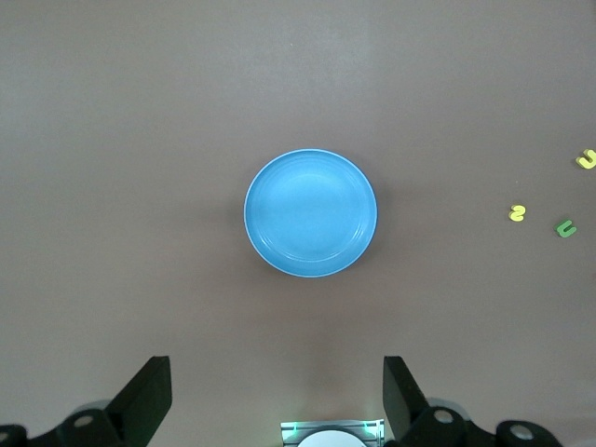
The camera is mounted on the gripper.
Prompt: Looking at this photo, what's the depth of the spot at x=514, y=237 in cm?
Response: 56.2 centimetres

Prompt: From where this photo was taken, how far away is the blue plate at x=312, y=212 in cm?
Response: 55.3 centimetres

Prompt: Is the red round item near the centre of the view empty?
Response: It is empty, but blue rather than red.

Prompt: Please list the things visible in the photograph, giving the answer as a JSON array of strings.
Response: ["blue plate", "yellow letter-shaped pieces", "green letter-shaped piece", "black gripper fingers", "white rounded object at the bottom edge"]

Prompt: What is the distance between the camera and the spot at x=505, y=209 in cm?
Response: 55.0 centimetres

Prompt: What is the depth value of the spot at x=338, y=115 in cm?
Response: 51.9 centimetres

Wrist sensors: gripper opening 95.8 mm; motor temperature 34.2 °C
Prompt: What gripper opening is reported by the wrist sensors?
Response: 95.8 mm

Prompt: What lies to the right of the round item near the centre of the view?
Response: Small letter-shaped pieces

